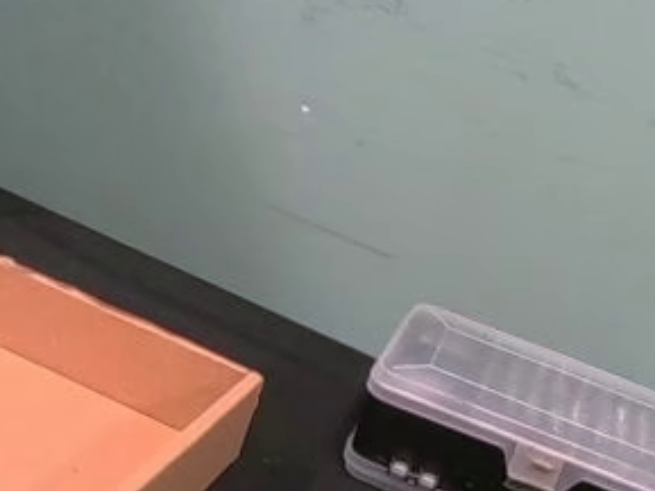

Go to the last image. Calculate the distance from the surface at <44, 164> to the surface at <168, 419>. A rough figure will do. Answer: 56 centimeters.
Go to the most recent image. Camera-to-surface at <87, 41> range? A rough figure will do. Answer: 81 centimeters.
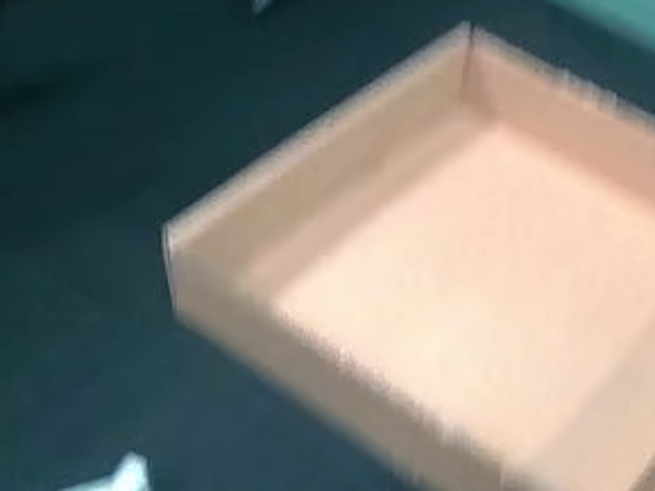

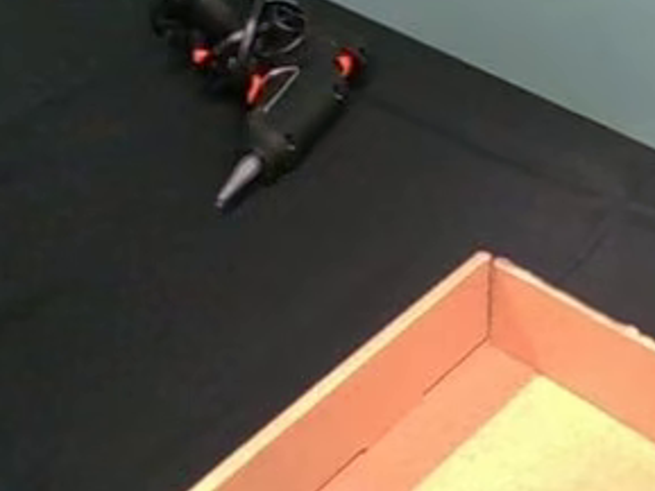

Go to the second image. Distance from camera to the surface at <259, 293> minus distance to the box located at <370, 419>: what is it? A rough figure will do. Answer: 6 centimeters.
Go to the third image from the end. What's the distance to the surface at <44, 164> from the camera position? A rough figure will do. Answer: 87 centimeters.
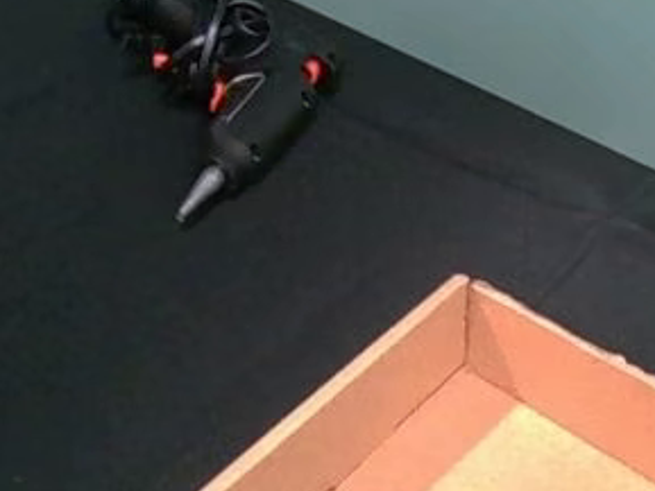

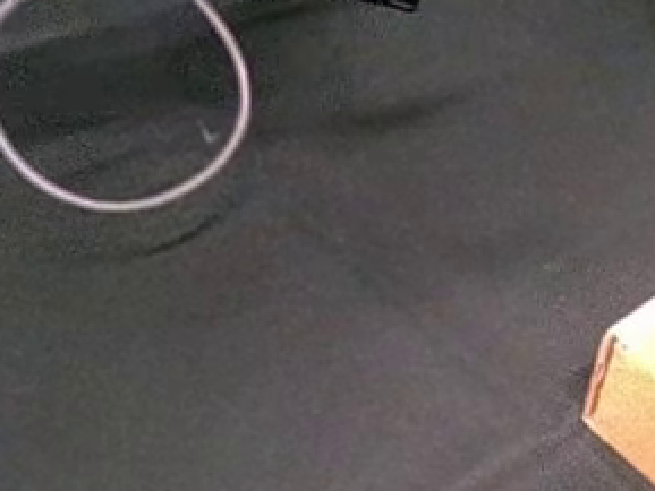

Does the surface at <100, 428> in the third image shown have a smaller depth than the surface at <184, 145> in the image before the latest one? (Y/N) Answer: Y.
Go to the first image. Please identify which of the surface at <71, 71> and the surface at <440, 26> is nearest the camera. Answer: The surface at <440, 26>.
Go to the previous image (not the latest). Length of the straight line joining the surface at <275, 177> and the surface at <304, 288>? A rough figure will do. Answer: 7 centimeters.
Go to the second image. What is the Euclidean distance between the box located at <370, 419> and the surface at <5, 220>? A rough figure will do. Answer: 19 centimeters.
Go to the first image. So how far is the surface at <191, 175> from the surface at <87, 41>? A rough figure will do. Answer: 14 centimeters.
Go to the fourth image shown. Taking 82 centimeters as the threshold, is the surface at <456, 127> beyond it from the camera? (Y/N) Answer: N.
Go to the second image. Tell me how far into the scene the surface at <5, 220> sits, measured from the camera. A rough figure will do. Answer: 39 centimeters.
